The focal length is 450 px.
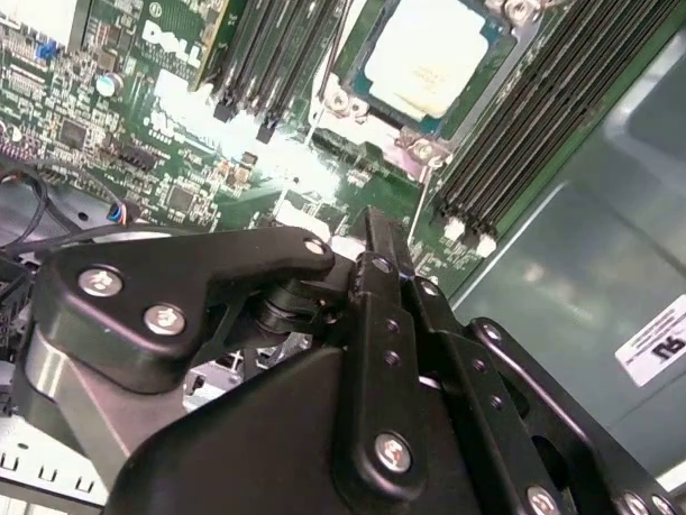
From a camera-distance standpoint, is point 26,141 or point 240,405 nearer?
point 240,405

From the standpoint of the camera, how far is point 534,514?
63mm

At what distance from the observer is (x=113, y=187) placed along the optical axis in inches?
9.26

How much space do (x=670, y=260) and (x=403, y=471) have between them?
5.59 inches

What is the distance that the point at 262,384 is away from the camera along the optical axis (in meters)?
0.072

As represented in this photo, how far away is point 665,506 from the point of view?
83 mm

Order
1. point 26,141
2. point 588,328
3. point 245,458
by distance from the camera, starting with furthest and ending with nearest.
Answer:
point 26,141
point 588,328
point 245,458

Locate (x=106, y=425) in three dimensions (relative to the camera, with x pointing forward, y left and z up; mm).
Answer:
(61, 33, -23)

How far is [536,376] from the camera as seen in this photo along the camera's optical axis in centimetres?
10.8

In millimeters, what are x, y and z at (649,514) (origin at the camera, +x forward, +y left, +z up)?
(79, -56, -47)

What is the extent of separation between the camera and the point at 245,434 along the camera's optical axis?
0.202ft

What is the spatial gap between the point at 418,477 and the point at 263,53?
0.189 metres

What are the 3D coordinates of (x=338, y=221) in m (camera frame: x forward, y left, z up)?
(0.244, 0.002, 0.020)

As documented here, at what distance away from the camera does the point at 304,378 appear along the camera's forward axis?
77 mm

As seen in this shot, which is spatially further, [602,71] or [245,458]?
[602,71]

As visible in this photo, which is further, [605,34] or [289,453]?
[605,34]

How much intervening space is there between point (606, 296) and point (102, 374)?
0.172 meters

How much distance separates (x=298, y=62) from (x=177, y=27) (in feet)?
0.178

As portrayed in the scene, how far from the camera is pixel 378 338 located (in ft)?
0.282

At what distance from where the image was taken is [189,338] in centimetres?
6.9

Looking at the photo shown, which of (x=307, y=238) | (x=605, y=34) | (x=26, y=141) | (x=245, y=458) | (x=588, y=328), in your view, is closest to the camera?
(x=245, y=458)

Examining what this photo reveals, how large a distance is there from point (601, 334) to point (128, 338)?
6.41 inches

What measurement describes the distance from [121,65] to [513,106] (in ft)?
0.600
